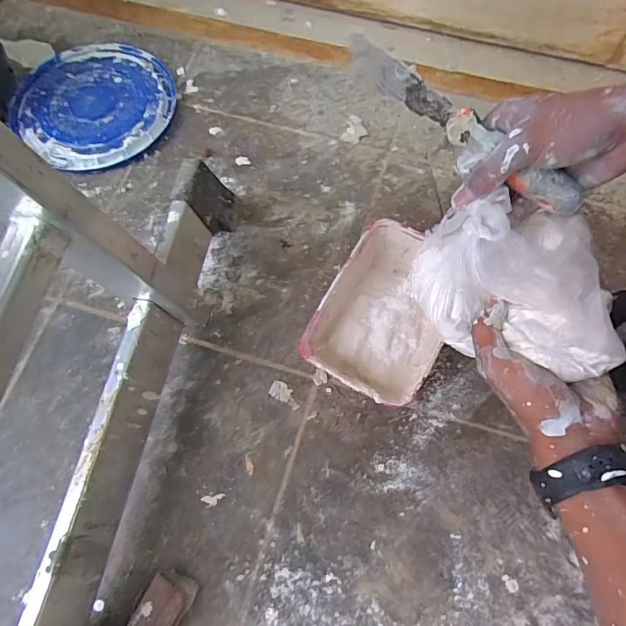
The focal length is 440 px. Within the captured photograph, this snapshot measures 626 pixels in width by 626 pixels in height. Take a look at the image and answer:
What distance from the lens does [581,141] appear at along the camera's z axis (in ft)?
0.908

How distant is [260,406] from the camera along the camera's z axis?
0.439 meters

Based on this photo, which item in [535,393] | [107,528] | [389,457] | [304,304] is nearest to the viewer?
[535,393]

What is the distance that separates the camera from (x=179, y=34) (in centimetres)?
61.9

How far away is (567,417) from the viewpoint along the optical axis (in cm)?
28.3

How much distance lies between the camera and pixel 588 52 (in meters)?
0.535

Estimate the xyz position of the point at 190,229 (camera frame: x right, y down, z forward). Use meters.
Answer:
(-0.119, -0.081, 0.433)

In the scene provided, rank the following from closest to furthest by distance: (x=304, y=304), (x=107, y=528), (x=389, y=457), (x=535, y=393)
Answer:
(x=535, y=393) → (x=107, y=528) → (x=389, y=457) → (x=304, y=304)

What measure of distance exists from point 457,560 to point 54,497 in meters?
0.381

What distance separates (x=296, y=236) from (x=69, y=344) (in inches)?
10.57

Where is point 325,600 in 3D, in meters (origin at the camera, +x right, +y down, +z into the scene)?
(0.011, 0.253, 0.377)

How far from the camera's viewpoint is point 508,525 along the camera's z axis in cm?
39.5

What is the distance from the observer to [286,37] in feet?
1.950

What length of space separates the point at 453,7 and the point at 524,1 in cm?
8.0

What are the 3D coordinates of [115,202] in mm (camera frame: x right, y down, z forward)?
(-233, -130, 530)

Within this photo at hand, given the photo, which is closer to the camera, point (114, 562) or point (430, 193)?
point (114, 562)

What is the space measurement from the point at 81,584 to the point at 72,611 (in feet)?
0.064

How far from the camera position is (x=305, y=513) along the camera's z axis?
404 mm

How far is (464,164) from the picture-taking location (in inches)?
13.23

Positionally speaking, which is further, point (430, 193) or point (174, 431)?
point (430, 193)

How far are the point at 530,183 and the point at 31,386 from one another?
499 millimetres

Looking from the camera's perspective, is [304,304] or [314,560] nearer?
[314,560]

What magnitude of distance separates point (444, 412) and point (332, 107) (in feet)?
1.345
